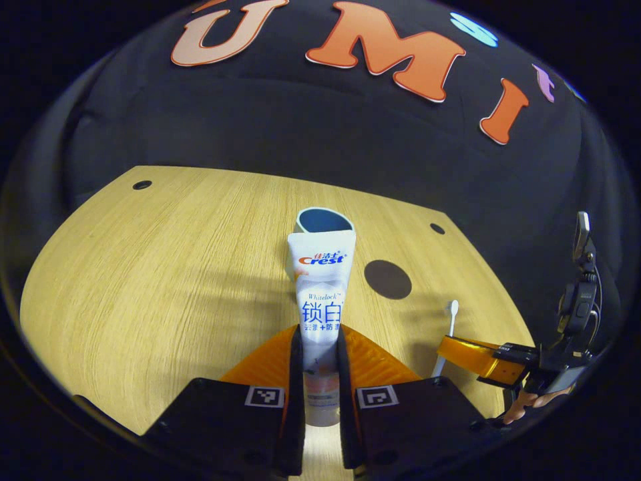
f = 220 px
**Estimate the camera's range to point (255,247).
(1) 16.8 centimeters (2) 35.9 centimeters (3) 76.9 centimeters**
(2)

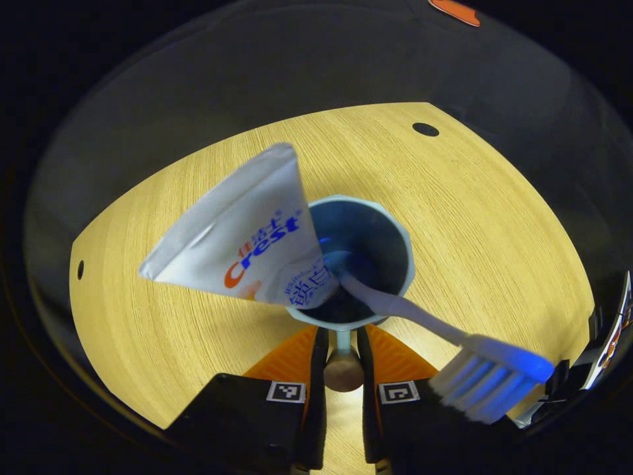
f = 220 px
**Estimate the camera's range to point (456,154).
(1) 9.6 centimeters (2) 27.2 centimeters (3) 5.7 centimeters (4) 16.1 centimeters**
(2)

